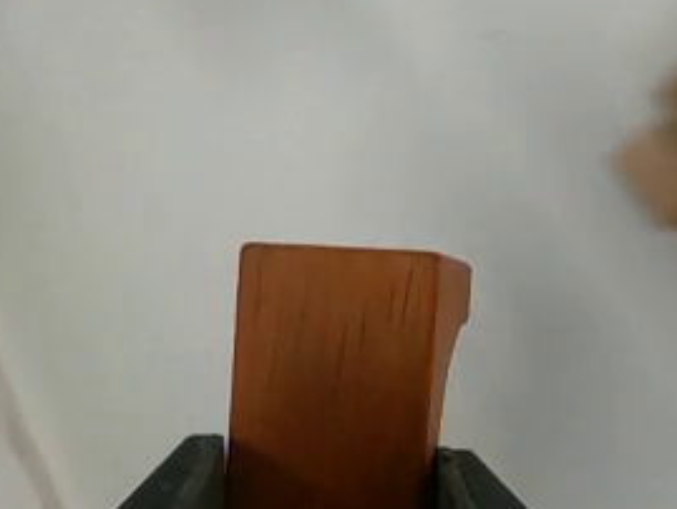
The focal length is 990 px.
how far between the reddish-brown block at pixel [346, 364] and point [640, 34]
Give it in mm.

247mm

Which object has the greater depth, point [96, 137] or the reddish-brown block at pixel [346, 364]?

point [96, 137]

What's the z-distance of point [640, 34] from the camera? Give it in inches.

13.5in

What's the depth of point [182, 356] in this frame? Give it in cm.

41.3cm

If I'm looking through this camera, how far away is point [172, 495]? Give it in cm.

11.5cm

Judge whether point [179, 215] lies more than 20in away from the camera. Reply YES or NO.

NO

